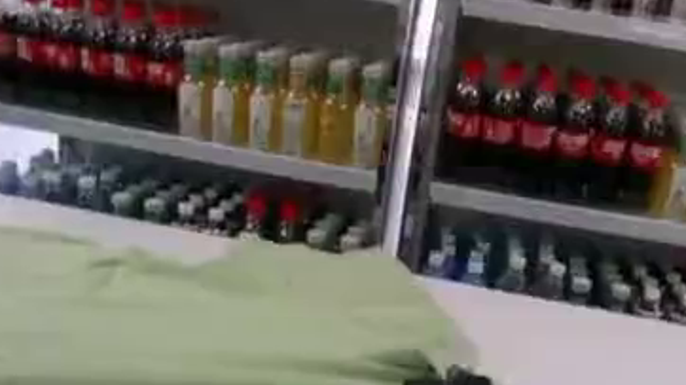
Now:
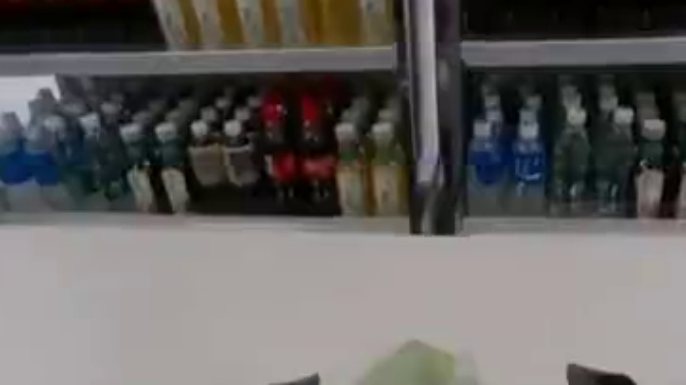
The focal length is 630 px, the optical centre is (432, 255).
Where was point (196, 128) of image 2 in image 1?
[182, 207]
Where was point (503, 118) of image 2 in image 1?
[455, 253]
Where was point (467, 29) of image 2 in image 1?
[438, 172]
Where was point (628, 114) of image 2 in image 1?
[561, 268]
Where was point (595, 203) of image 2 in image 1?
hidden
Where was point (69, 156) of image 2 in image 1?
hidden
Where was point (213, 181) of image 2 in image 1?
hidden
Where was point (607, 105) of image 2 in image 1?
[545, 259]
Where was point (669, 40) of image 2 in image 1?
[600, 213]
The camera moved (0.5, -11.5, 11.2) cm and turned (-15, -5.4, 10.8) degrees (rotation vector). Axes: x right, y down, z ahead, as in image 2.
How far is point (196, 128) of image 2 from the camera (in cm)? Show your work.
Same point in image 1: (182, 207)
Lens distortion: small
With the camera's turn undone = (182, 207) rotated by (15, 5.4, -10.8) degrees = (219, 83)
Shift in y = 83 - 128 = -45 px
Pixels from centre = 83 - 255 = -172 px
Depth = (focal length * move down - pixels from centre * move ahead) / shift = (630 * (-11.5) - (-172) * 11.2) / (-45) = (-7245 - (-1926.4)) / (-45) = -5318.6 / (-45) = 118.2 cm
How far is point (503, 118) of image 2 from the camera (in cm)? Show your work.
Same point in image 1: (455, 253)
Lens distortion: small
With the camera's turn undone = (455, 253) rotated by (15, 5.4, -10.8) degrees = (500, 74)
Shift in y = 74 - 118 = -44 px
Pixels from centre = 74 - 255 = -181 px
Depth = (focal length * move down - pixels from centre * move ahead) / shift = (630 * (-11.5) - (-181) * 11.2) / (-44) = (-7245 - (-2027.2)) / (-44) = -5217.8 / (-44) = 118.6 cm
